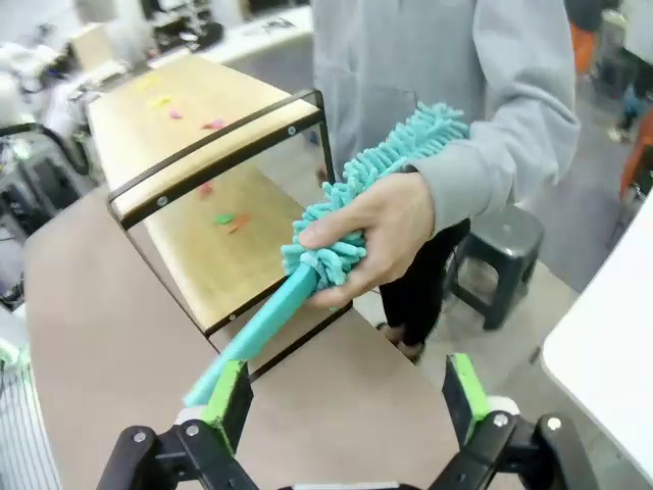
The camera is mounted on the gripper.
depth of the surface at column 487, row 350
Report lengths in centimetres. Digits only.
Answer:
136
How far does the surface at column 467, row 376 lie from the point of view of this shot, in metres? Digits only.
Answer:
0.12
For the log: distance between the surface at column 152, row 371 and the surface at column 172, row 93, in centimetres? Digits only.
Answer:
43
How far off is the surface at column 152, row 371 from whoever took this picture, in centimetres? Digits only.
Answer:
55
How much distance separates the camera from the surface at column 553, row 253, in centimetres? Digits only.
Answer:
161
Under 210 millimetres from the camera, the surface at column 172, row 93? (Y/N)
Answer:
N.
